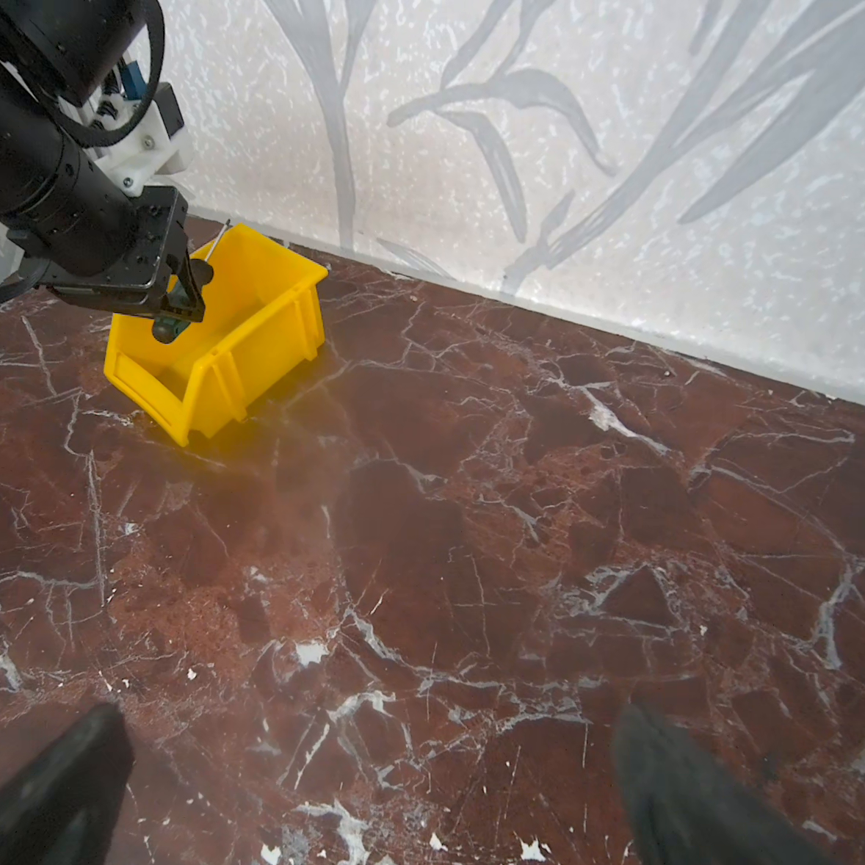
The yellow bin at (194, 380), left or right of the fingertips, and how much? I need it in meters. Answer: Left: 0.125 m.
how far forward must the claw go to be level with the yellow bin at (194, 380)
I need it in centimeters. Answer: Around 29.5 cm.
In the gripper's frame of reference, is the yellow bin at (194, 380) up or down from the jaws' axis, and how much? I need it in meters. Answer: Down: 0.041 m.
